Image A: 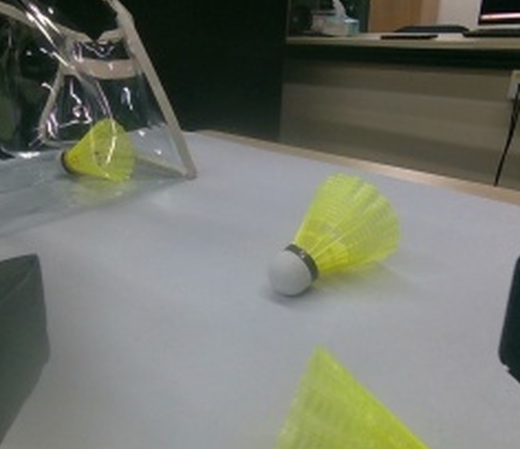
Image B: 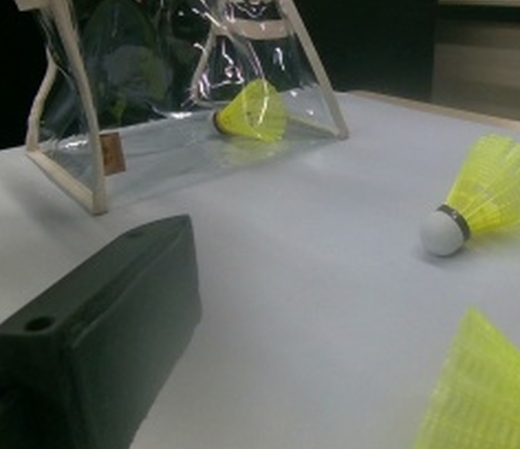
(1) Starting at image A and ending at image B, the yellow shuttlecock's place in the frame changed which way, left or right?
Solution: right
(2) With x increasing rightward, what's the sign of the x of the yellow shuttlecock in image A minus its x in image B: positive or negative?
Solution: negative
